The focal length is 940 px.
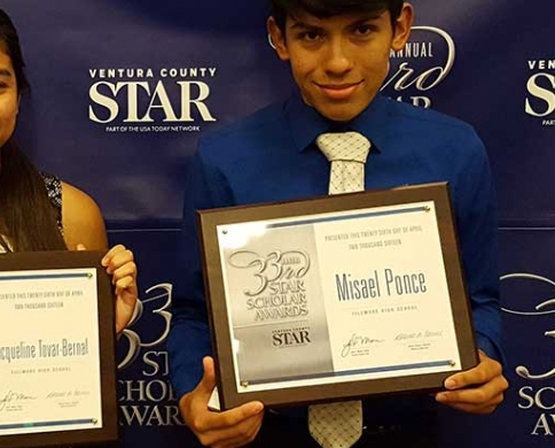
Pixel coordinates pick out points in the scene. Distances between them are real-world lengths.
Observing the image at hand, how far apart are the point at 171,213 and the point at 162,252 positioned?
0.30 ft

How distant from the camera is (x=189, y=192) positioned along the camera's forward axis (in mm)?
1709

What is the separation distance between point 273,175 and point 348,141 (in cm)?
14

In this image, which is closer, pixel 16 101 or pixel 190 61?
pixel 16 101

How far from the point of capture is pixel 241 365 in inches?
58.7

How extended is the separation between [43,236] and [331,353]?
56 cm

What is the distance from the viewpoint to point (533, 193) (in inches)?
84.3

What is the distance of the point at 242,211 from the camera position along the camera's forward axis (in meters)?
1.50

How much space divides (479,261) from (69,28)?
1.00 meters

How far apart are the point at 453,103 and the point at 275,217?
76 centimetres

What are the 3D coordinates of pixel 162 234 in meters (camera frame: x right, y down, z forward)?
(-0.26, 0.02, 2.11)

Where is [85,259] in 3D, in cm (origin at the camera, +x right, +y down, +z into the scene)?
(-32, 6, 157)

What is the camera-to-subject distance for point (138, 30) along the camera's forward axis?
204 cm

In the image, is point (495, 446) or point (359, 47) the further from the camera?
point (495, 446)

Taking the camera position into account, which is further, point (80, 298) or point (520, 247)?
point (520, 247)

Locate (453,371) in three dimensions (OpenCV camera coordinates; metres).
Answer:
(0.27, 0.23, 1.52)

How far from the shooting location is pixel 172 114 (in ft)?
6.84

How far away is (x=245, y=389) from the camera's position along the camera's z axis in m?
1.49

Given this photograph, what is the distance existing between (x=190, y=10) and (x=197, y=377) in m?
0.84

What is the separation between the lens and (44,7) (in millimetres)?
2010

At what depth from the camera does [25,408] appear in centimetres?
153
